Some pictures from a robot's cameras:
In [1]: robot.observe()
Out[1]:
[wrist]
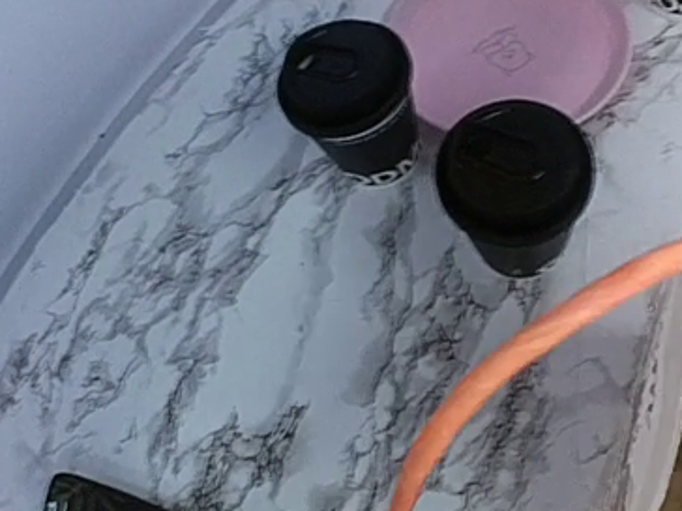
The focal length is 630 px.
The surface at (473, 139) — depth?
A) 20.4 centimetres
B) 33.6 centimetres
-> B
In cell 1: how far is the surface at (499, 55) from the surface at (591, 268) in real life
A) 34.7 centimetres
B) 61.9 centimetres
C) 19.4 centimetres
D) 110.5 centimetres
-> C
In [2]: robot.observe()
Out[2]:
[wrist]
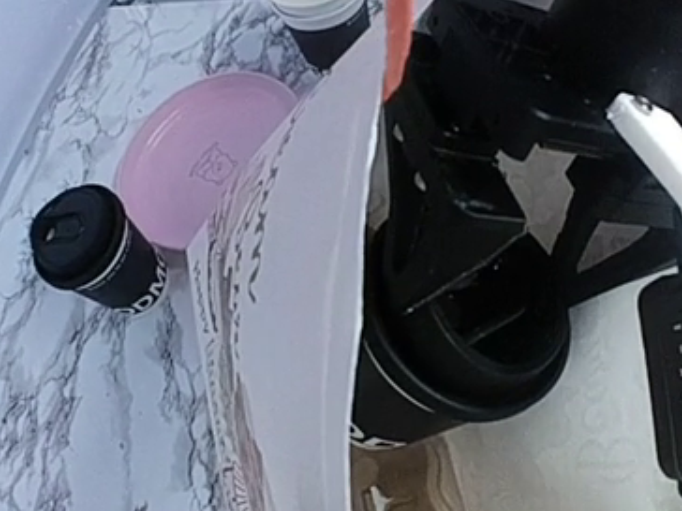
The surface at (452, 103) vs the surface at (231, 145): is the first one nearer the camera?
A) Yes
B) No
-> A
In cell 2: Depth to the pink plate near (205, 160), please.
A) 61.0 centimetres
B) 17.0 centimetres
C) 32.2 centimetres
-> A
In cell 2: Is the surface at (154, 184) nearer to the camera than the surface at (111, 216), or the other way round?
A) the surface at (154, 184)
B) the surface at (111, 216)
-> B
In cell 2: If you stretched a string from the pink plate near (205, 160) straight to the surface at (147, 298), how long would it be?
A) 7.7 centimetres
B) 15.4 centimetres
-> B
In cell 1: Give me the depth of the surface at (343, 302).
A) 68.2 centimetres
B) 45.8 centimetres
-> B
